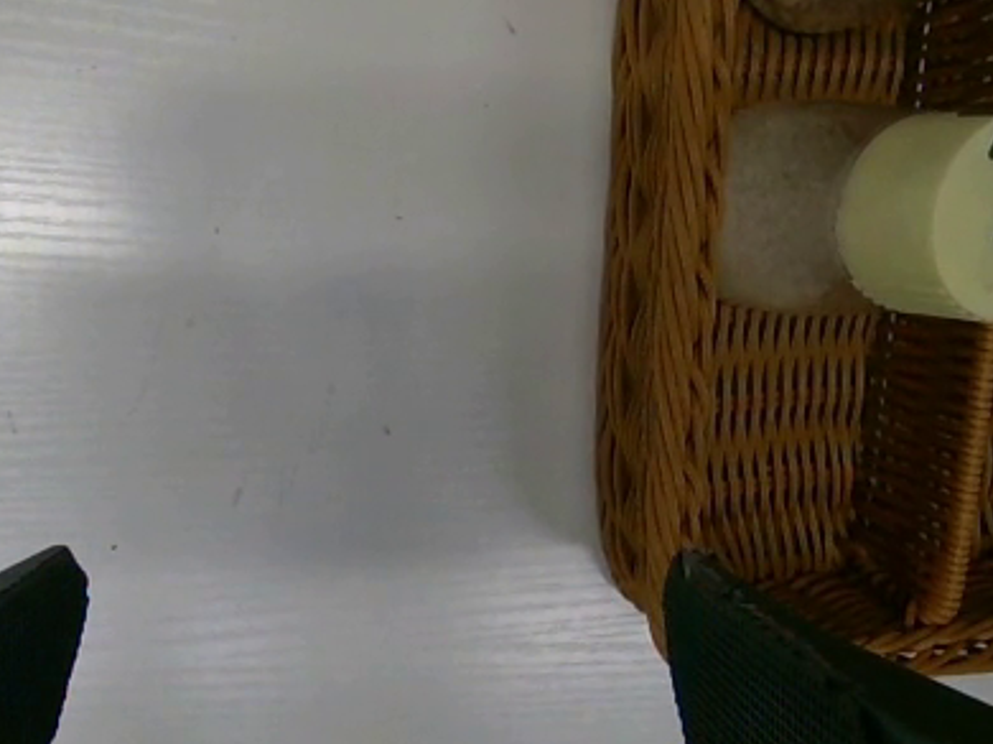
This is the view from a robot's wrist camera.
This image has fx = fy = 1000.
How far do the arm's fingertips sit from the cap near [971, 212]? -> 15.8 cm.
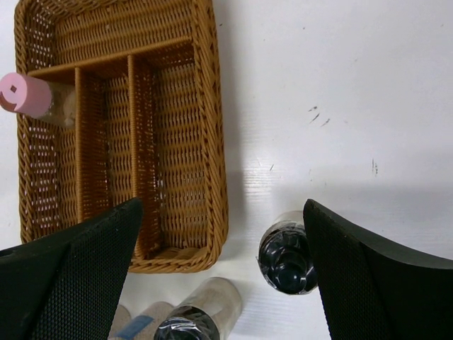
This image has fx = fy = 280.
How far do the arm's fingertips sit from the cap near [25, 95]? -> 30.4 cm.
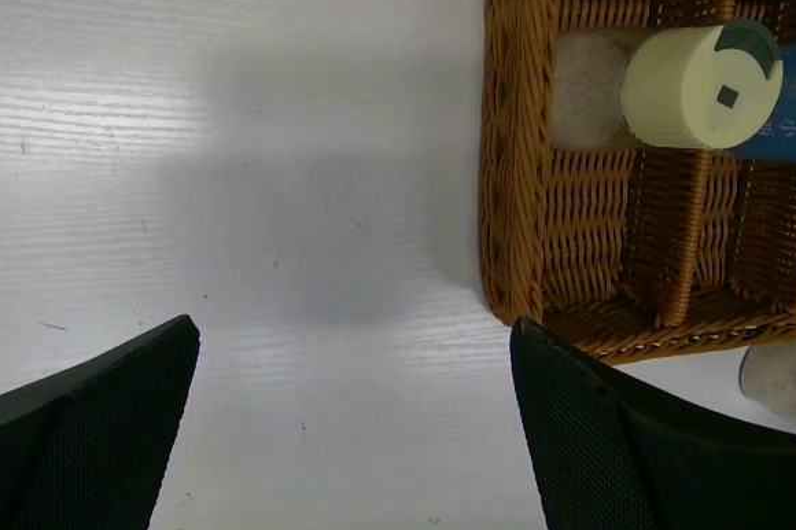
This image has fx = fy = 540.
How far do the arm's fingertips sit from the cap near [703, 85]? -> 16.0 cm.
